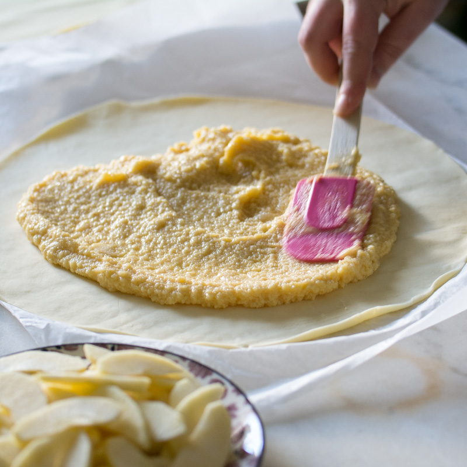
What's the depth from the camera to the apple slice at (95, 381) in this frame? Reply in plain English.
Seen from the camera, the apple slice at (95, 381) lies at a depth of 39.2 centimetres.
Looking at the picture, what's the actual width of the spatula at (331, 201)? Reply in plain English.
The spatula at (331, 201) measures 5.1 centimetres across.
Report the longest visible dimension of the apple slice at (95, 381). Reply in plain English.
Tip to tip, the apple slice at (95, 381) measures about 5.4 centimetres.
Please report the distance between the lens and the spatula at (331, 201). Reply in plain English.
Along the camera's viewing axis, the spatula at (331, 201) is 54.8 centimetres out.
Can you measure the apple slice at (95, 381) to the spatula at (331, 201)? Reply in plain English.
The direct distance between the apple slice at (95, 381) and the spatula at (331, 201) works out to 22.3 centimetres.
